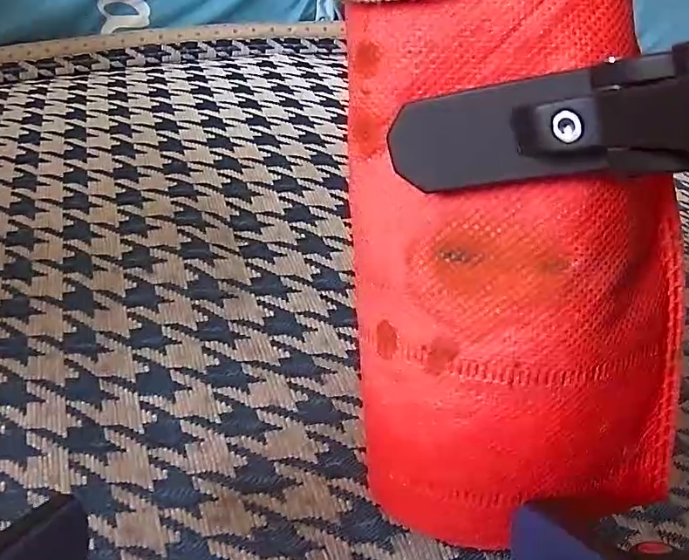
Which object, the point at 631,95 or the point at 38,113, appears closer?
the point at 631,95

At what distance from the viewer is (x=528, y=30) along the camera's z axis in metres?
0.115

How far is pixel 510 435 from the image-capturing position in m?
0.140

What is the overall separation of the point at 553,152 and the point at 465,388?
0.055m

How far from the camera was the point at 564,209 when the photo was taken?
12.2 centimetres

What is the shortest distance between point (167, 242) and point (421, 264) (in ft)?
0.512

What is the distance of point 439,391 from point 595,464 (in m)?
0.043

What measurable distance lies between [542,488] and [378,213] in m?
0.074

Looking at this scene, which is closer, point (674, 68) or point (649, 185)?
point (674, 68)

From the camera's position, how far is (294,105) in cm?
38.2

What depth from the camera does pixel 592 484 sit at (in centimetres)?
14.3

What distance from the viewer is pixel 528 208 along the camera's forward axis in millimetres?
124

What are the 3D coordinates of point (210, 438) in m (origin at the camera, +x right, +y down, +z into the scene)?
(-0.042, 0.049, 0.194)

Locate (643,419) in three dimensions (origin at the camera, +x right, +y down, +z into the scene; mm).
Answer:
(72, 31, 141)

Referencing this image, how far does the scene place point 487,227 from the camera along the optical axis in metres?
0.129

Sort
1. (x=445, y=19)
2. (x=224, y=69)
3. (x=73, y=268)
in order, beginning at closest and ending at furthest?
(x=445, y=19) → (x=73, y=268) → (x=224, y=69)

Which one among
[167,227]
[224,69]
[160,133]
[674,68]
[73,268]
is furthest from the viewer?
[224,69]

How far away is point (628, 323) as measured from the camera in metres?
0.131

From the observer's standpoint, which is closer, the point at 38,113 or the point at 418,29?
the point at 418,29

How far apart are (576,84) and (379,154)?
0.152 feet

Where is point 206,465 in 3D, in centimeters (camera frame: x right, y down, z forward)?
(-4.1, 5.5, 18.6)

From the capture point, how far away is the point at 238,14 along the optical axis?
456 mm

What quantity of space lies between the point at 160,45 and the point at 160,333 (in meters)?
0.278
